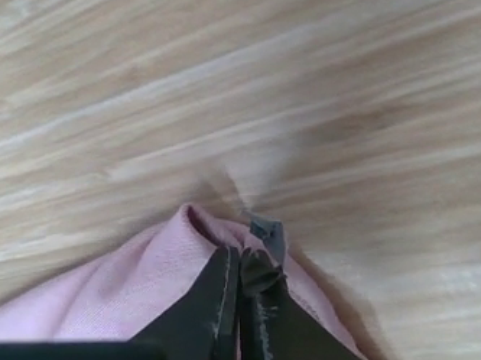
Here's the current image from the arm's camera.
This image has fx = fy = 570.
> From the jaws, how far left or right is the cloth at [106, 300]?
Estimate: 4.2 centimeters to the left.
